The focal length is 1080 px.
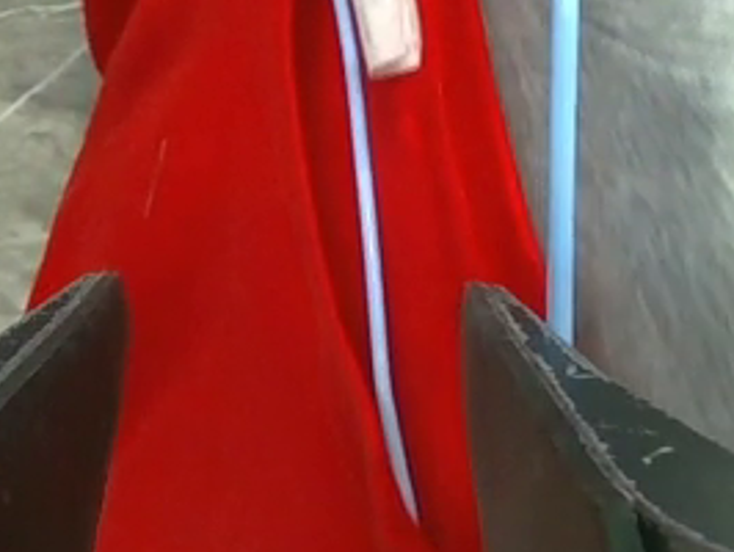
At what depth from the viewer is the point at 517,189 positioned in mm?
188

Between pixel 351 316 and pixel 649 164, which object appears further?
pixel 351 316

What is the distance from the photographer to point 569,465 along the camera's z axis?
0.285ft

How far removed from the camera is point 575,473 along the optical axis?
0.085 metres

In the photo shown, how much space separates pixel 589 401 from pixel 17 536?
55 mm

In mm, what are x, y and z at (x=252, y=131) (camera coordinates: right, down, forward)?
(-30, -38, 277)

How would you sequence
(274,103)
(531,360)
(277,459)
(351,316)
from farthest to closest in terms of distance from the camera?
(277,459) > (274,103) > (351,316) > (531,360)

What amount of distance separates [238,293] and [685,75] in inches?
6.99

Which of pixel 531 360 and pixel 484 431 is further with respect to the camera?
pixel 484 431

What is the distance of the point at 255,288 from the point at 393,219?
76 mm

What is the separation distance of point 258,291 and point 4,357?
17.9 centimetres

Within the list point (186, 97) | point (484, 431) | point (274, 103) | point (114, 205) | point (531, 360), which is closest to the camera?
point (531, 360)

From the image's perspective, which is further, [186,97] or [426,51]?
[186,97]

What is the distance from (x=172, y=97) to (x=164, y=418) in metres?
0.112

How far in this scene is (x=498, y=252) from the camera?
0.631ft

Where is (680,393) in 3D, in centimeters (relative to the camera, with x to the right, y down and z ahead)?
(4.5, 1.7, 15.8)

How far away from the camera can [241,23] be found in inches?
10.90

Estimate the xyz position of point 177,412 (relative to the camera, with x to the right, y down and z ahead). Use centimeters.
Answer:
(-6.3, 4.5, 36.4)

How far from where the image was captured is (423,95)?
21.0 cm

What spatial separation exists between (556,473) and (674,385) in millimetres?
73

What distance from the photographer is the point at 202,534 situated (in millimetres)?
345

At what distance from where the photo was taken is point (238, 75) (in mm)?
285

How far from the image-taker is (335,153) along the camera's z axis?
0.795ft
